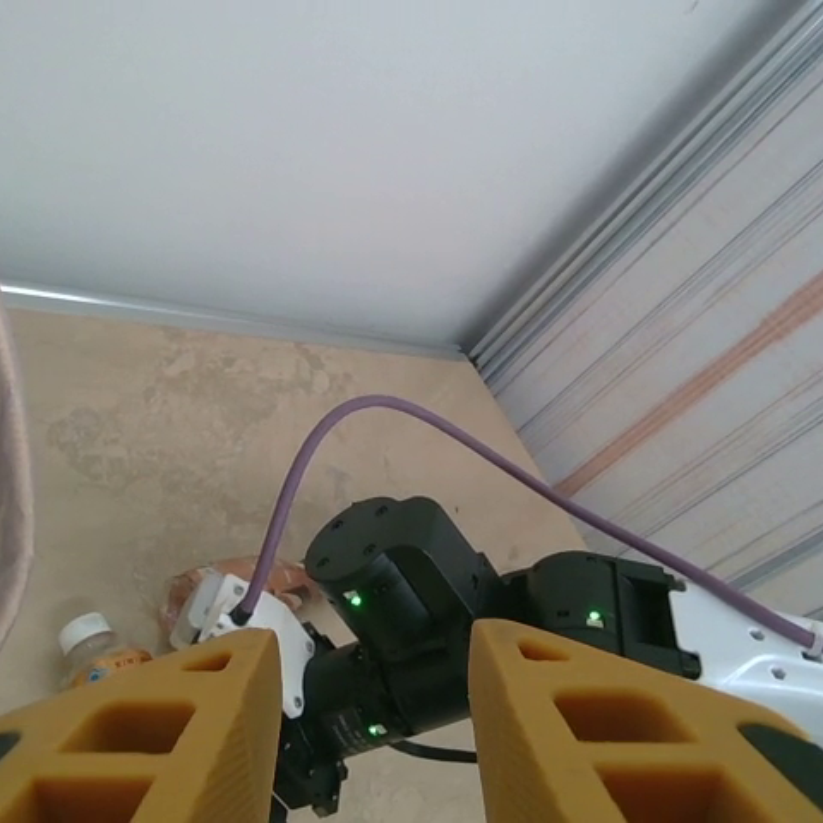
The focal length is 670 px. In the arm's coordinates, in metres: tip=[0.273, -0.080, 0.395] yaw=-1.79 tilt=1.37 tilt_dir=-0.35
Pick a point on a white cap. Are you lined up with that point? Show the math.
White cap: at (90, 624)
Going straight down, the gripper lands: below the picture
Offset right in the picture ≈ 0.013 m
Offset up in the picture ≈ 0.201 m
Picture right, in the arm's axes = (cos(yaw), sin(yaw)) = (cos(-1.79), sin(-1.79)) = (-0.217, -0.976)
Picture up, in the arm's axes = (-sin(yaw), cos(yaw)) = (0.976, -0.217)
Move = offset right * picture right + offset up * picture up = 0.013 * (-0.217, -0.976) + 0.201 * (0.976, -0.217) = (0.193, -0.056) m
Goal = tip + move = (0.273, -0.080) + (0.193, -0.056) = (0.466, -0.136) m
Length of the move = sqrt(0.193^2 + (-0.056)^2) = 0.201 m
Lined up (within 0.02 m)? 0.201 >= 0.02, so no
